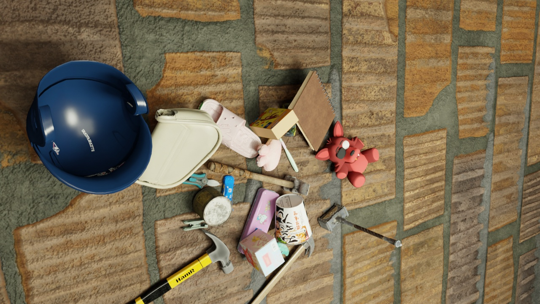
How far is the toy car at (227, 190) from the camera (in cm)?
113.3
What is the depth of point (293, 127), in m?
1.20
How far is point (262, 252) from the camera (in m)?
1.12
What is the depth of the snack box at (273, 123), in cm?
113.9
